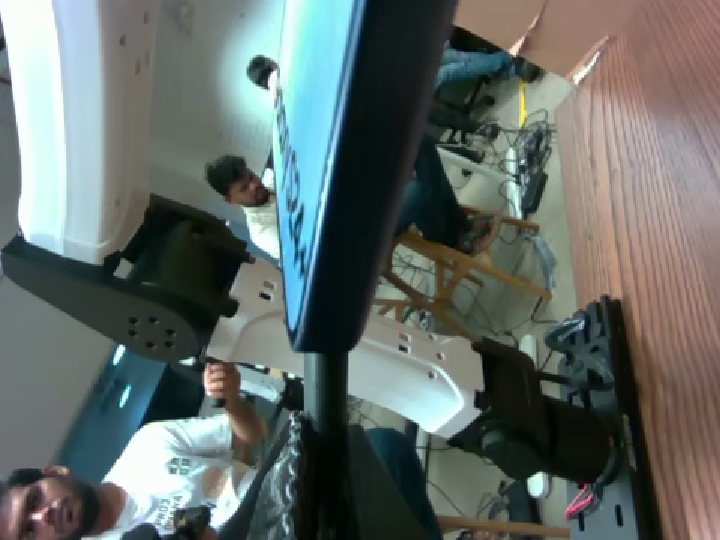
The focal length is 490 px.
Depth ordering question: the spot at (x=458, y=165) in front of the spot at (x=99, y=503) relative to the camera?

No.

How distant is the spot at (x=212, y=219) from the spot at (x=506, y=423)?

Taking depth into account, the spot at (x=506, y=423) and the spot at (x=212, y=219) are 25.5 cm apart.

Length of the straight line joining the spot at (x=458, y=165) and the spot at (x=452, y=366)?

The 3D distance between the spot at (x=458, y=165) and the spot at (x=452, y=366) comes to 305.7 cm.

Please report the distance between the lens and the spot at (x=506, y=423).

The picture puts the spot at (x=506, y=423) at a depth of 35.2 cm.

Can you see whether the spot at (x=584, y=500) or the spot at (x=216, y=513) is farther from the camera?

Of the spot at (x=584, y=500) and the spot at (x=216, y=513), the more remote from the camera is the spot at (x=216, y=513).

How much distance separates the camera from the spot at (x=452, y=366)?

The spot at (x=452, y=366) lies at roughly 35.2 cm from the camera.

